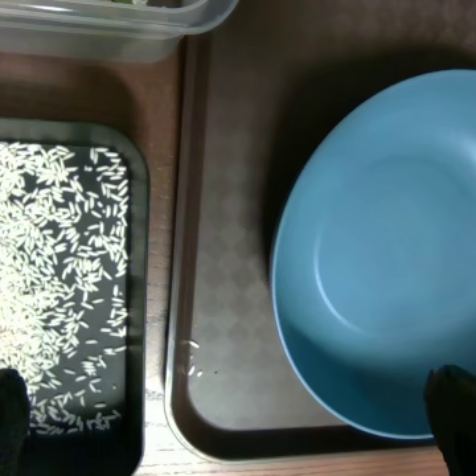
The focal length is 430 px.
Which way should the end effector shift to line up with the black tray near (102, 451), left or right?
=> left
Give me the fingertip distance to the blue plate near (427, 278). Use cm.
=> ~23.0 cm
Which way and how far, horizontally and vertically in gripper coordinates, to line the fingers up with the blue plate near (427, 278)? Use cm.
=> right by 13.4 cm, then down by 7.5 cm
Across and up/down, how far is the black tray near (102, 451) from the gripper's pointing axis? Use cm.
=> left by 7.0 cm, then down by 14.9 cm
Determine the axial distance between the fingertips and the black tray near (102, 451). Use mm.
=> ~98 mm
